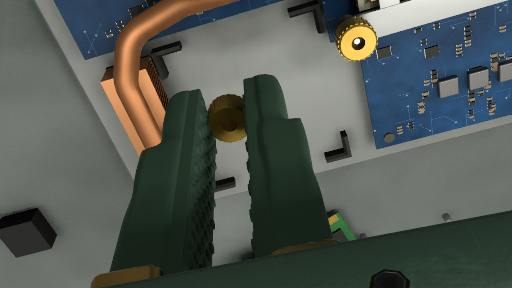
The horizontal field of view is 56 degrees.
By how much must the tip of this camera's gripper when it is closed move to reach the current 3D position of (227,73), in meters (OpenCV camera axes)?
(-0.003, -0.018, 0.043)

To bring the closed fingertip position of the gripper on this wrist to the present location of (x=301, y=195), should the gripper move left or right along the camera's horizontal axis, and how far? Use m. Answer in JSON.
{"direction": "right", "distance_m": 0.017}

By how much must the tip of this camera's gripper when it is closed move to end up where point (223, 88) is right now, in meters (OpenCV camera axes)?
(-0.005, -0.012, 0.046)

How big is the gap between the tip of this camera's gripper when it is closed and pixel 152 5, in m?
0.046

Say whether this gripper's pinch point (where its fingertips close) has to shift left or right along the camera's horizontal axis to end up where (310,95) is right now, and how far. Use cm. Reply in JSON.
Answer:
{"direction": "right", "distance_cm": 3.1}

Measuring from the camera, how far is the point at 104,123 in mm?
205

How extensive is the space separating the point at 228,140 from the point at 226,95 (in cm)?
1.4

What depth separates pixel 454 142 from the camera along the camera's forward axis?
0.232 m

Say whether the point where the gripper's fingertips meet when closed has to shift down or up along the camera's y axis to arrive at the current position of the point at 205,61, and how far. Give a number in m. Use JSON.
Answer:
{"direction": "up", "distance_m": 0.022}

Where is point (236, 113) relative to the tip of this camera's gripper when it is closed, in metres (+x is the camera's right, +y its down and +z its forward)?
(0.003, 0.001, -0.009)

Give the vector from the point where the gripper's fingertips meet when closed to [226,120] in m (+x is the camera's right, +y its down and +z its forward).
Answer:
(-0.001, 0.003, 0.000)

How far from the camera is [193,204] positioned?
106mm

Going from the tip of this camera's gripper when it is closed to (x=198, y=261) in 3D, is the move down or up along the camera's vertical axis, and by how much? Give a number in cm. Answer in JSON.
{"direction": "down", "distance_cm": 3.4}

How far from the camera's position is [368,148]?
0.219 m

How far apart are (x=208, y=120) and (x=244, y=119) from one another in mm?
11

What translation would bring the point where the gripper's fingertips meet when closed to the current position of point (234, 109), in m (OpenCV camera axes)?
(0.002, 0.000, -0.009)

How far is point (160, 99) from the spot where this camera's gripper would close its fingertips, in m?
0.047

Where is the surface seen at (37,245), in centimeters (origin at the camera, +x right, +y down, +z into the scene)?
(-10.9, 5.1, 24.1)

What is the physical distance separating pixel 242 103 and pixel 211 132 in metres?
0.013

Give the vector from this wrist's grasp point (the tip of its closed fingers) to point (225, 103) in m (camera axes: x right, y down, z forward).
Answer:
(-0.001, -0.002, -0.009)
